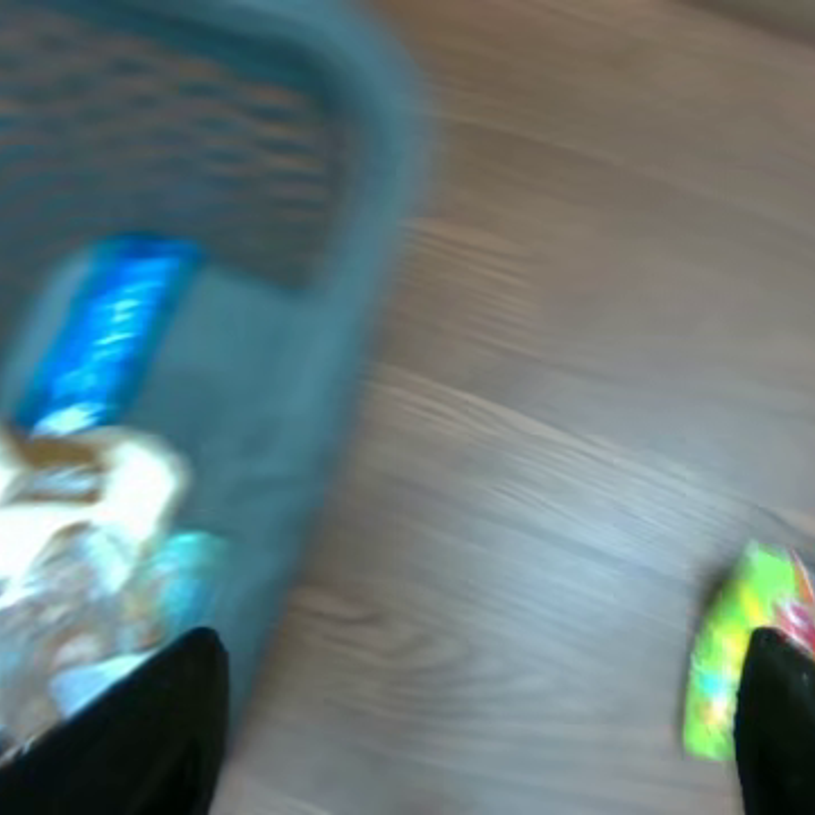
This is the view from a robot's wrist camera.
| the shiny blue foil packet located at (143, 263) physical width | 56 mm |
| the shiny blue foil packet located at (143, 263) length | 143 mm |
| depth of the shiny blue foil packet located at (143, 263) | 483 mm |
